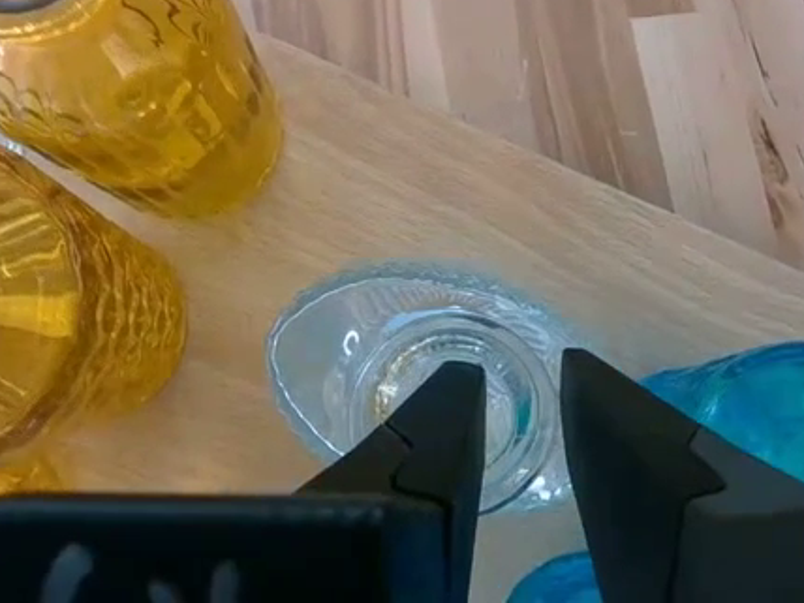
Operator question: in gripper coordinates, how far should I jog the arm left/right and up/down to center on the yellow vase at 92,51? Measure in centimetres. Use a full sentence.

To center the yellow vase at 92,51 on the tool axis, the gripper moves 8 centimetres left and 6 centimetres up.

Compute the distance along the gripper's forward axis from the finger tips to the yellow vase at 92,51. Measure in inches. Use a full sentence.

Moving straight along its axis, the tool tip reaches the level of the yellow vase at 92,51 after 1 inch.

